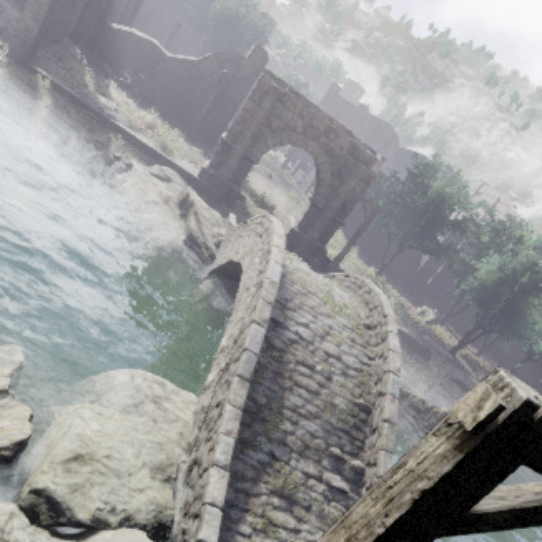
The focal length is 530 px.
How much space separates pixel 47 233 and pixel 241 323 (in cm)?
917

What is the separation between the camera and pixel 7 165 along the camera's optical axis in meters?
20.4

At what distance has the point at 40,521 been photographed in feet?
21.4

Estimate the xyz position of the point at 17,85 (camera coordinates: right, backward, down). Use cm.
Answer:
(-1136, -2466, -802)

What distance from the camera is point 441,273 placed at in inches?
2167

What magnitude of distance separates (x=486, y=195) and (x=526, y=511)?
224 feet

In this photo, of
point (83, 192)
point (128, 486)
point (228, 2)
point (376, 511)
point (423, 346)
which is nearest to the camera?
point (376, 511)

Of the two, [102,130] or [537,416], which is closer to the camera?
[537,416]

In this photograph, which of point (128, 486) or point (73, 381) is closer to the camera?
point (128, 486)

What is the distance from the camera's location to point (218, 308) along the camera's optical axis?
19421 millimetres

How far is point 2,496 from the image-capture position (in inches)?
286

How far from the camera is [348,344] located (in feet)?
45.2

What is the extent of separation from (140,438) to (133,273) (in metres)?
10.6

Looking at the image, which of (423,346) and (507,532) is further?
(423,346)

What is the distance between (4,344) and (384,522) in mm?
9394

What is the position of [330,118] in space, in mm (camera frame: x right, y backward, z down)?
(2804, -28119, -7225)

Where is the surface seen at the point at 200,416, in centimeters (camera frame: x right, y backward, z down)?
(-151, -1086, 312)

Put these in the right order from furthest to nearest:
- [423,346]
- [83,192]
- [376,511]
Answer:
[423,346] > [83,192] > [376,511]

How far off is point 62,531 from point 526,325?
31.5 metres

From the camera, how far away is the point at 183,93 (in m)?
37.8

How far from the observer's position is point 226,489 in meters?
8.38

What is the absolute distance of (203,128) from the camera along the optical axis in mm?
38438

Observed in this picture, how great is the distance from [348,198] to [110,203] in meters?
12.8
